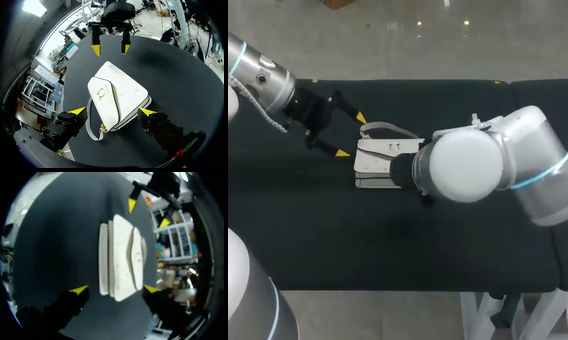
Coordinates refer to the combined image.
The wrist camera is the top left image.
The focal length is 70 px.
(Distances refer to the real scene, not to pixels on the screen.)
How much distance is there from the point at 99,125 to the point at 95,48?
0.815 feet

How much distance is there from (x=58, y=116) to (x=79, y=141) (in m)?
0.279

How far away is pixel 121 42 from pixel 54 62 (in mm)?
5899

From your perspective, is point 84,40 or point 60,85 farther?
point 60,85

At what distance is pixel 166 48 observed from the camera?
0.217 meters

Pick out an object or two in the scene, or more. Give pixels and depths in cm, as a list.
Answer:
- metal clasp [101,93]: 21.4 cm

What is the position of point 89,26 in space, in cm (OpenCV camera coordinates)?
(-6.1, -15.6, 15.3)

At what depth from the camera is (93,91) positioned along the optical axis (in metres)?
0.245

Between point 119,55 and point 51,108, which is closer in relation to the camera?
point 119,55

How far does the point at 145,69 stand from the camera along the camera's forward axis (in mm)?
235

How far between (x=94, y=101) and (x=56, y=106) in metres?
3.777

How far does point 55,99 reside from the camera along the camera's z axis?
243.9 centimetres

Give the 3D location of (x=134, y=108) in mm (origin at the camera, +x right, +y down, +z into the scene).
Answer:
(46, 53, 143)

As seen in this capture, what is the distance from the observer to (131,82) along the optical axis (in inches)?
6.88

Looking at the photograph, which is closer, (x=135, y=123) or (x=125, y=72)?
(x=135, y=123)

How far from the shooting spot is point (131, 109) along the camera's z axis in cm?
14.5

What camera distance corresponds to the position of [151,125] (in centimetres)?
6.2

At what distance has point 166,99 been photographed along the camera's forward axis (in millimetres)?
153
